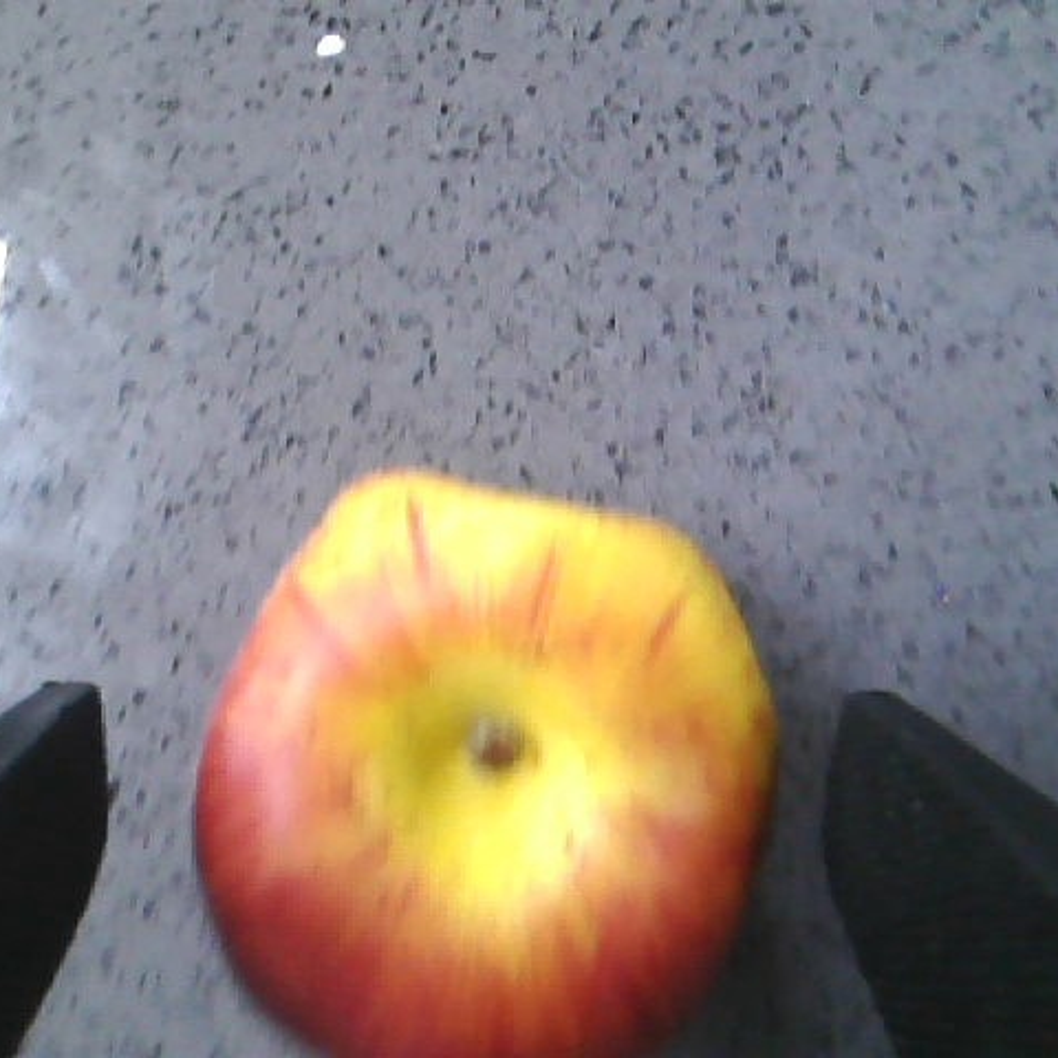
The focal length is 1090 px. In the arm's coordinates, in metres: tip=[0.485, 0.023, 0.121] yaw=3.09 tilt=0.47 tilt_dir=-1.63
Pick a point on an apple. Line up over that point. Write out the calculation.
Apple: at (486, 770)
Where the gripper would land: (475, 758)
Error right in the picture ≈ 0.001 m
Error up in the picture ≈ -0.002 m
Picture right, in the arm's axes = (cos(yaw), sin(yaw)) = (cos(3.09), sin(3.09)) = (-0.999, 0.052)
Picture up, in the arm's axes = (-sin(yaw), cos(yaw)) = (-0.052, -0.999)
Move = error right · picture right + error up · picture up = 0.001 · (-0.999, 0.052) + (-0.002) · (-0.052, -0.999) = (-0.001, 0.002) m
Target = tip + move = (0.485, 0.023) + (-0.001, 0.002) = (0.484, 0.025) m
Distance to move = √((-0.001)² + 0.002²) = 0.002 m
Already lined up (within 0.02 m)? 0.002 < 0.02, so yes
